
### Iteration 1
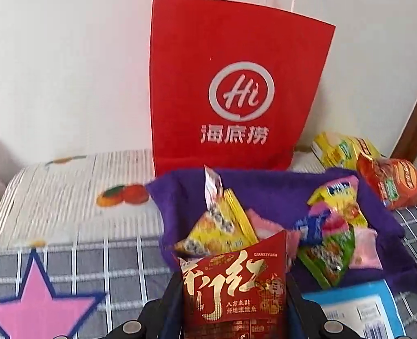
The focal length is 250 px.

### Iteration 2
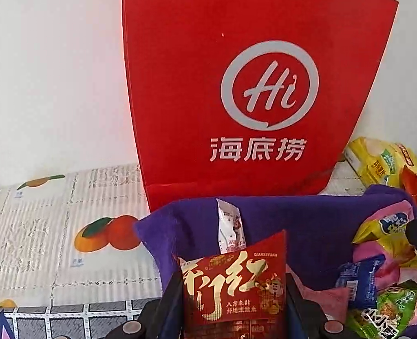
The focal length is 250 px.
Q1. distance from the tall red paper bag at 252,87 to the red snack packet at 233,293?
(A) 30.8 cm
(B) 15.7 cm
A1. B

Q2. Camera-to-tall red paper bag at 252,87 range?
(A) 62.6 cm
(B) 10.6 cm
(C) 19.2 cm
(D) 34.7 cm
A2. C

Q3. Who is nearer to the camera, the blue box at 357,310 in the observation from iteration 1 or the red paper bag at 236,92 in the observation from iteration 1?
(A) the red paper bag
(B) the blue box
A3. B

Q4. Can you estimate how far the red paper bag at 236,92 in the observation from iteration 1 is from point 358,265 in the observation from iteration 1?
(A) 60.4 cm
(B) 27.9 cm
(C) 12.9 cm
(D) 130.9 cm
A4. B

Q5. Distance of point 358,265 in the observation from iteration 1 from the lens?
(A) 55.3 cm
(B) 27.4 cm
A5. B

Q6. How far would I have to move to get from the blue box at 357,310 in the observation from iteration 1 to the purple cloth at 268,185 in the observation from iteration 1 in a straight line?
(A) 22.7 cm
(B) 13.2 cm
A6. A

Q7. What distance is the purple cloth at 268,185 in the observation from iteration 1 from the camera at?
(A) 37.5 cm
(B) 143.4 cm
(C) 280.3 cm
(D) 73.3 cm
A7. A

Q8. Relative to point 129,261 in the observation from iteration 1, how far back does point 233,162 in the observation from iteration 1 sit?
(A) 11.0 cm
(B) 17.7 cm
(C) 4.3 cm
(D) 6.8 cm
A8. A

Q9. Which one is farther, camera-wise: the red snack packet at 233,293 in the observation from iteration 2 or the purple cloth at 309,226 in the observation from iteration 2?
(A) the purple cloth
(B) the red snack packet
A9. A

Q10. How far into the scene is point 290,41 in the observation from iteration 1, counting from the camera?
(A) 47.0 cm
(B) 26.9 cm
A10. B

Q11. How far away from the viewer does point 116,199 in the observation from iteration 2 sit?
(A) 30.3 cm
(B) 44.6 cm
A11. A

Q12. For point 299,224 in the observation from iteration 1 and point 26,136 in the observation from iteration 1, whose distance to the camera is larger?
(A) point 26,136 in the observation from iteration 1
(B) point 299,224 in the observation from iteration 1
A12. A

